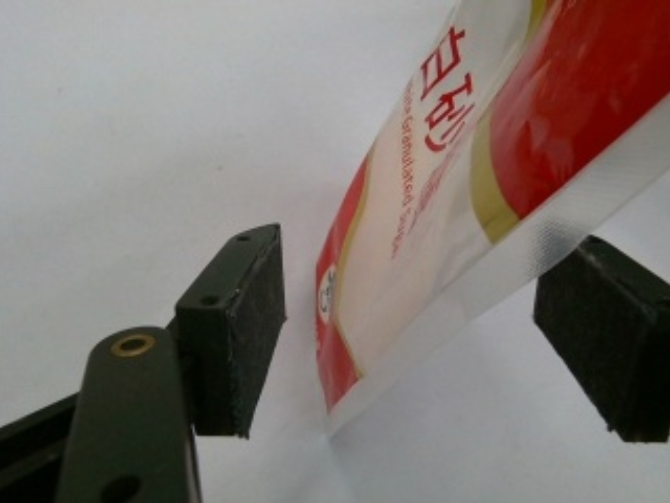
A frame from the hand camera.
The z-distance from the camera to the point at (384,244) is 0.119 m.
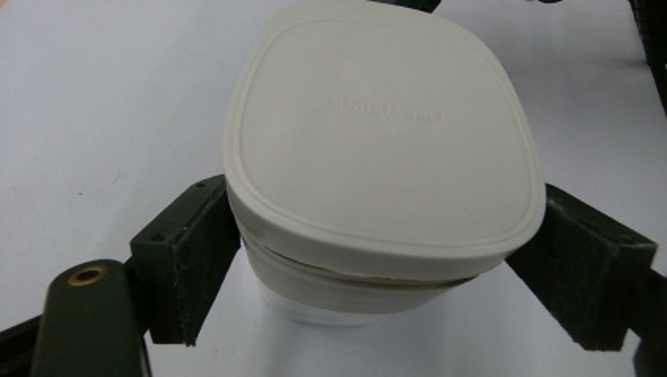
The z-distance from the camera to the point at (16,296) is 0.161 m.
